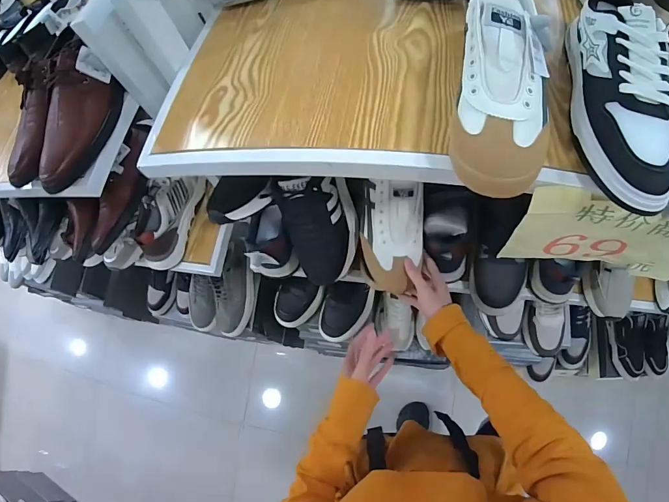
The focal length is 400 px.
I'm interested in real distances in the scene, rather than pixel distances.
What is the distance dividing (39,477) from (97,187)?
177.9 cm

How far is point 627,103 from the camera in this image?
26.6 centimetres

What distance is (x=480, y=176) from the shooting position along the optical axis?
1.016 feet

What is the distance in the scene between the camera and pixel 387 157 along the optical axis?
1.210 ft

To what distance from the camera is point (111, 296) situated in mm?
1230

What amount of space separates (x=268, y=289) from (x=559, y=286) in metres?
0.713

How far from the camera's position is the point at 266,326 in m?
1.070

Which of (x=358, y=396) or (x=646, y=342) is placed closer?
(x=358, y=396)

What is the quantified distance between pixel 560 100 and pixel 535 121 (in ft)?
0.319

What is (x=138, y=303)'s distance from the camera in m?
1.301

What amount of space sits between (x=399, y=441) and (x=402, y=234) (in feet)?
1.059

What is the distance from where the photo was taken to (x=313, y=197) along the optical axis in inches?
22.92

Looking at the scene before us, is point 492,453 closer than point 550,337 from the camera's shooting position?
Yes

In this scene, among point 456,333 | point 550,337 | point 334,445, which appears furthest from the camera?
point 550,337

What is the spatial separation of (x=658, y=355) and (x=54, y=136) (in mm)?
1386

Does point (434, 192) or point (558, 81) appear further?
point (434, 192)

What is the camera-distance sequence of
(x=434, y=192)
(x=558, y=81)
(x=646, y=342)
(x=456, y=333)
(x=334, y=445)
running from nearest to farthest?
1. (x=558, y=81)
2. (x=334, y=445)
3. (x=456, y=333)
4. (x=434, y=192)
5. (x=646, y=342)

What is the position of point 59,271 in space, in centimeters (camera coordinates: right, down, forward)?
(-86.2, 4.4, 103.7)

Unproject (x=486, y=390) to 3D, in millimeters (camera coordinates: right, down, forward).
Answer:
(194, 175, 460)

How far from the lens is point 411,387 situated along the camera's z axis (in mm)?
1314

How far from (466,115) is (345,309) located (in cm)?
66.9

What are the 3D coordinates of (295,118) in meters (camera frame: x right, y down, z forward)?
(-0.041, -0.139, 0.403)

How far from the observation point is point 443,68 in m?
0.397
